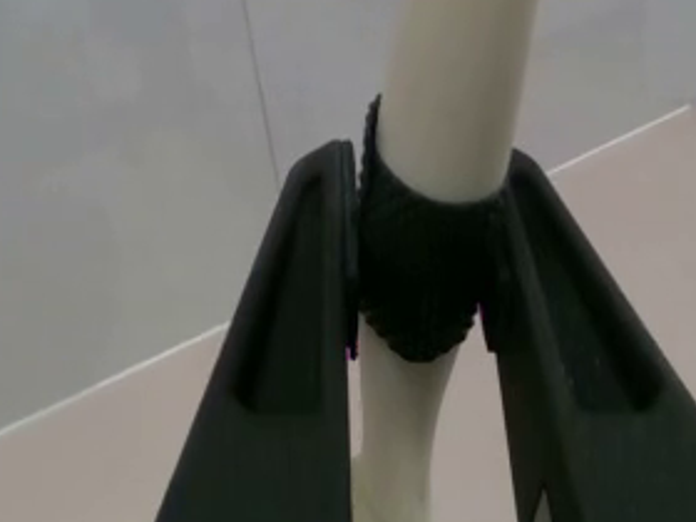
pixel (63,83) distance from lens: 51 centimetres
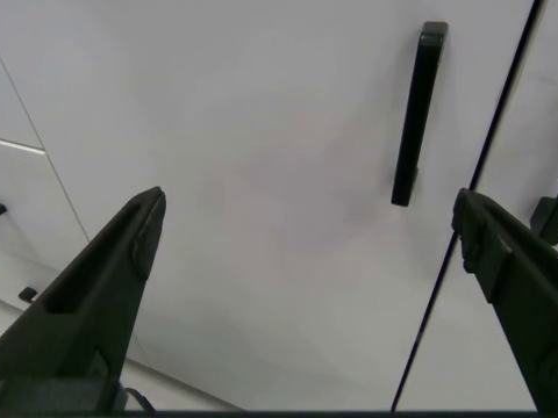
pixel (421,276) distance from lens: 28 centimetres
